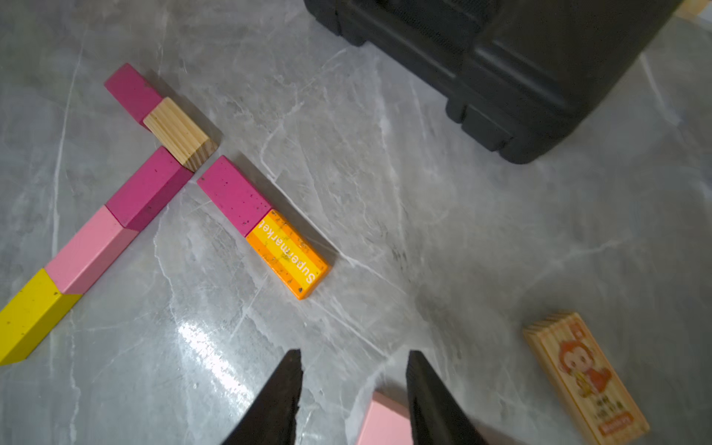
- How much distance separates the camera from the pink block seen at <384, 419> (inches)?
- The camera is 5.7 inches from the pink block seen at <384, 419>.
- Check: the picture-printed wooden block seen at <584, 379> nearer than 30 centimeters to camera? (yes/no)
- Yes
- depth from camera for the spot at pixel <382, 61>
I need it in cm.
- That's 21.5 centimeters.
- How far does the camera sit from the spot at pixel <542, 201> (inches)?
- Looks like 6.9 inches.
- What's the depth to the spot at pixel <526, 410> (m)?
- Roughly 0.149 meters from the viewpoint.
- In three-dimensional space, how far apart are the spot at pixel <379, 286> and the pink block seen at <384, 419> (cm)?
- About 7.1 centimeters apart.
